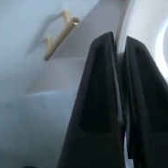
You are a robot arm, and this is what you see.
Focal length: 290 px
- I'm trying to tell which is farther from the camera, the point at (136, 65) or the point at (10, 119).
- the point at (10, 119)
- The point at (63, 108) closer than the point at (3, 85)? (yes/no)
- no
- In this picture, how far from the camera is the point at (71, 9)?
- about 406 mm
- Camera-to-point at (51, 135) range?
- about 1045 mm
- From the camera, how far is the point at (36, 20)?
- about 414 mm
